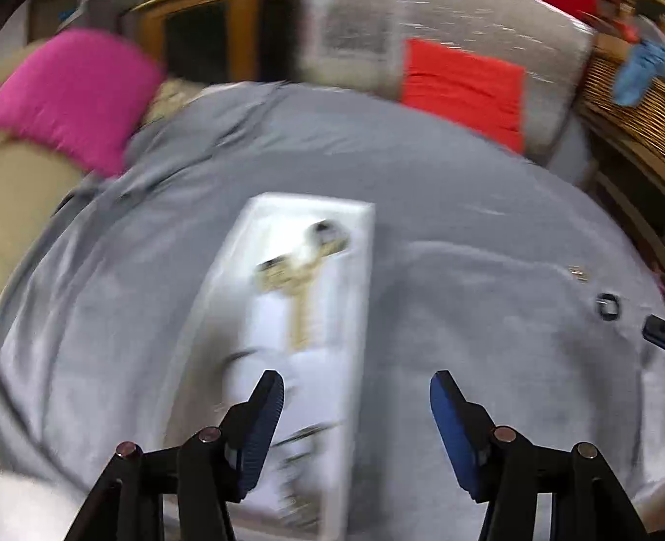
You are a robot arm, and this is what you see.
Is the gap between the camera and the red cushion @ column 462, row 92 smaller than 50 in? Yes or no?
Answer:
Yes.
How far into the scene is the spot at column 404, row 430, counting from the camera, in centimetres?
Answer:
Around 21.3 cm.
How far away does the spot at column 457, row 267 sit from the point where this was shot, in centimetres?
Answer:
Around 35.0 cm.
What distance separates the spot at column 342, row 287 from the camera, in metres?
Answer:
Around 0.309 m.
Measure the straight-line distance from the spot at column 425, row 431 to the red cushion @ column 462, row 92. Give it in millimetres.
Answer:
Around 913 mm.
